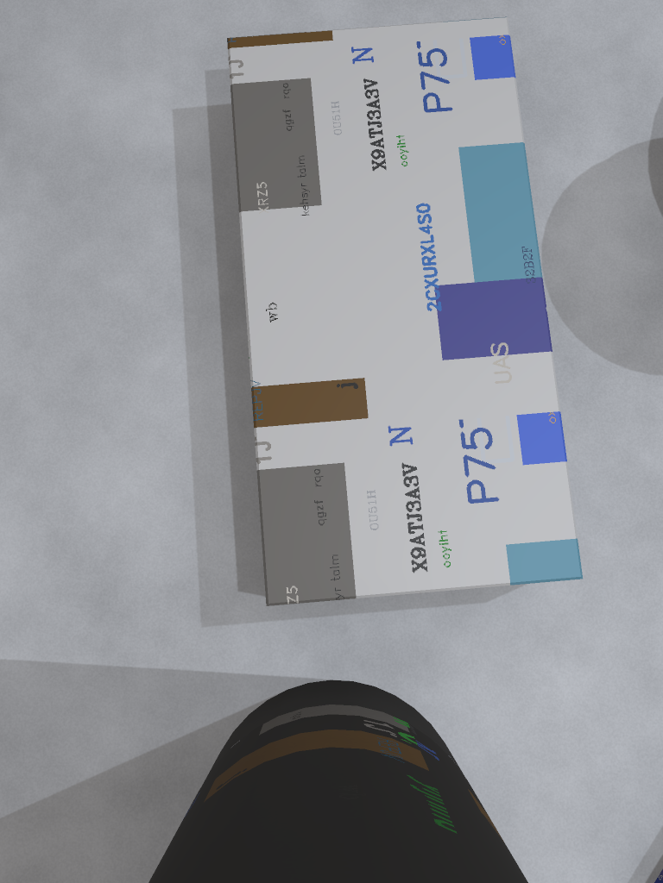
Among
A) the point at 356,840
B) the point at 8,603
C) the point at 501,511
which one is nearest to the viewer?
the point at 356,840

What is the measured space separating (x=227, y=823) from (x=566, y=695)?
6.05 inches

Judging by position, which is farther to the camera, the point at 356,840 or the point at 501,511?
the point at 501,511

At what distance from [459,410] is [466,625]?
0.079 m

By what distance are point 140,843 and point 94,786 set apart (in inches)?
0.95

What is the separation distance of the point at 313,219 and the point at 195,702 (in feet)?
0.548

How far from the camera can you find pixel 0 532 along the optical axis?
0.836ft

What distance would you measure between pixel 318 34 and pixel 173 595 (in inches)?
7.83

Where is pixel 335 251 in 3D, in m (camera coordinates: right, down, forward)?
(0.001, -0.061, 0.232)

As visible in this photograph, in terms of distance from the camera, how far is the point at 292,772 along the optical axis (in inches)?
5.82

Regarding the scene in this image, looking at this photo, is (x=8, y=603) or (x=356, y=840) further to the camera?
(x=8, y=603)

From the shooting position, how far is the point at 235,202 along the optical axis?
0.273 meters

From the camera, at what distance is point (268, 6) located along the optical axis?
28.6 centimetres

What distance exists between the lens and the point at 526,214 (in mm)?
234

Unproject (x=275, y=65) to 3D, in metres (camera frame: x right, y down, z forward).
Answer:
(-0.019, -0.127, 0.242)

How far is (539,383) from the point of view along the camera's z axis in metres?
0.225

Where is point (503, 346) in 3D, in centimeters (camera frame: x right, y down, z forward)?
(5.4, -3.0, 22.7)

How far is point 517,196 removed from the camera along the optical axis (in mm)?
235

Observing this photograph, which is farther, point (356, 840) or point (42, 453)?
point (42, 453)

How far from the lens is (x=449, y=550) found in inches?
8.57

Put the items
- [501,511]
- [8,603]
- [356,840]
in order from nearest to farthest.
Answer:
[356,840], [501,511], [8,603]

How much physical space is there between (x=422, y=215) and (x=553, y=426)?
0.263ft

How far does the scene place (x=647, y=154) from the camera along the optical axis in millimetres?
276
